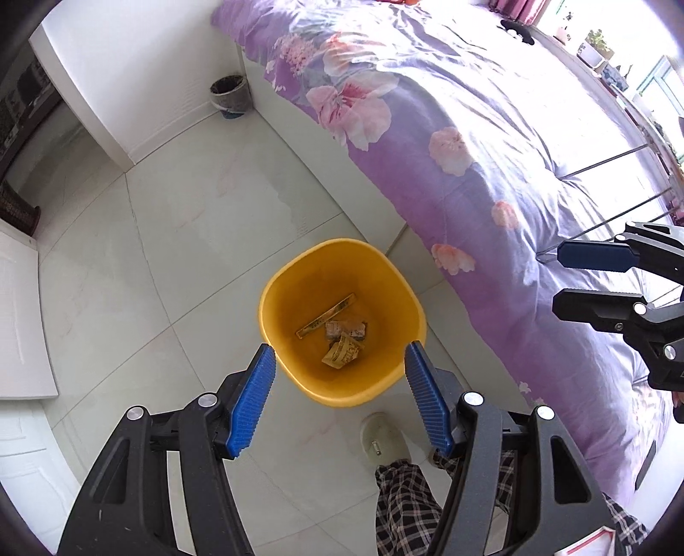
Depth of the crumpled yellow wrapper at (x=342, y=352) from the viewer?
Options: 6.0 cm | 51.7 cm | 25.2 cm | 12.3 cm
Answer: 51.7 cm
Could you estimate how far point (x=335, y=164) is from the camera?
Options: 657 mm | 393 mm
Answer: 657 mm
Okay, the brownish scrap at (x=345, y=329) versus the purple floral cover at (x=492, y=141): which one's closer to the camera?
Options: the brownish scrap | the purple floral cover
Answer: the purple floral cover
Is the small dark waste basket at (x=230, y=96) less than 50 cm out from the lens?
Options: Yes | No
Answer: No
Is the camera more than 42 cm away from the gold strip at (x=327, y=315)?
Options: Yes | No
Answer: Yes
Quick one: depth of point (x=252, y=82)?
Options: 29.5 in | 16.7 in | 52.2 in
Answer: 29.5 in
